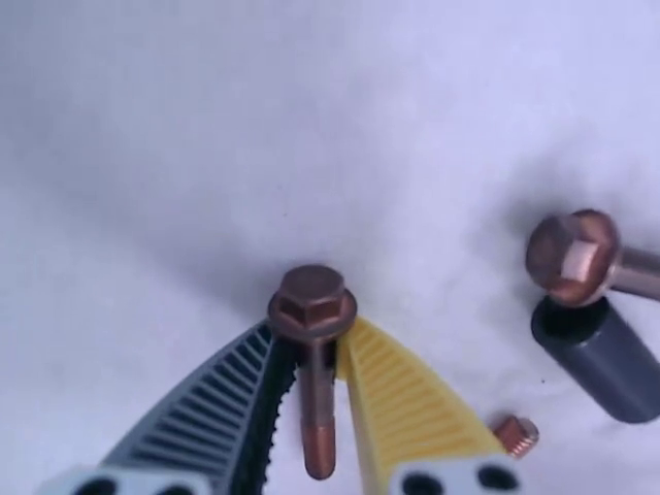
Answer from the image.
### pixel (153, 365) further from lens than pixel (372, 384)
Yes

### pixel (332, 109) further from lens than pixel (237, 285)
No

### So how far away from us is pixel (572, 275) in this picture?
0.095 metres

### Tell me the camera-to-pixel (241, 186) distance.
0.103 metres

